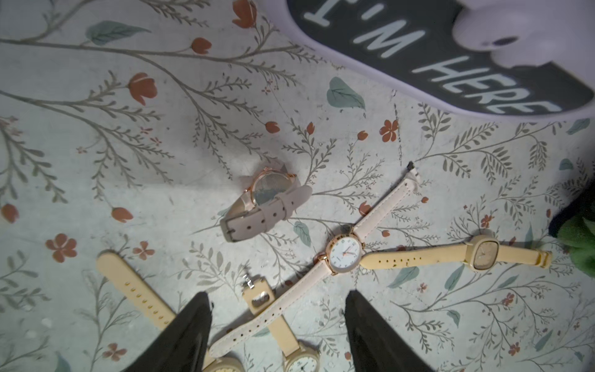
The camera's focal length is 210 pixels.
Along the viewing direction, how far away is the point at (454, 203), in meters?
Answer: 0.184 m
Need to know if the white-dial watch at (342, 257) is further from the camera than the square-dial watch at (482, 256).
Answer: No
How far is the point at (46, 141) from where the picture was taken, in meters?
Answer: 0.115 m
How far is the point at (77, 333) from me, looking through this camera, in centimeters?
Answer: 14.0 cm
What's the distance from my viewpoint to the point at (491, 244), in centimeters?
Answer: 19.3 cm
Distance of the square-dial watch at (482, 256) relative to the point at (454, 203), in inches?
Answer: 2.4 in
